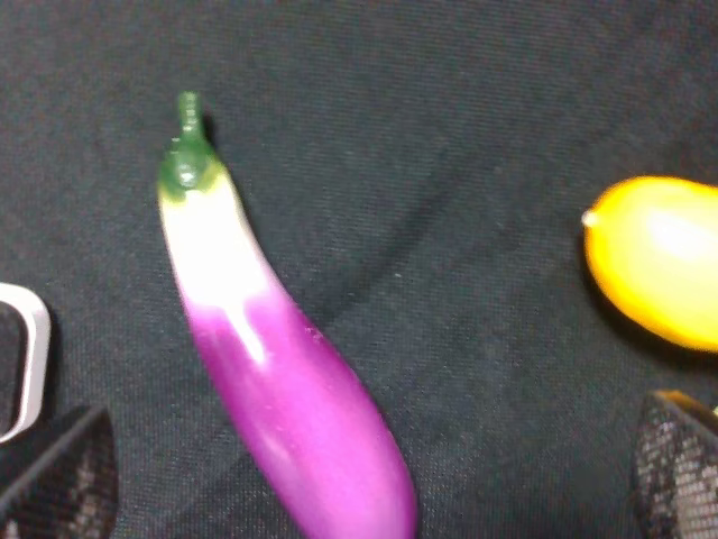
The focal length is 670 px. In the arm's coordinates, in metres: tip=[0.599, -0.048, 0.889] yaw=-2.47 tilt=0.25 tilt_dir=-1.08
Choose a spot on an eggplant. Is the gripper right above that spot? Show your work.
Eggplant: pixel (281, 393)
Going straight down, the gripper lands at: (347, 293)
Error right in the picture ≈ -0.025 m
Error up in the picture ≈ -0.027 m
Picture right, in the arm's axes = (cos(yaw), sin(yaw)) = (cos(-2.47), sin(-2.47)) = (-0.783, -0.622)
Picture up, in the arm's axes = (-sin(yaw), cos(yaw)) = (0.622, -0.783)
Move = error right × picture right + error up × picture up = -0.025 × (-0.783, -0.622) + (-0.027) × (0.622, -0.783) = (0.003, 0.037) m
Target = tip + move = (0.599, -0.048) + (0.003, 0.037) = (0.602, -0.011) m
Length of the move = √(0.003² + 0.037²) = 0.037 m
Lined up (within 0.02 m)? 0.037 ≥ 0.02, so no
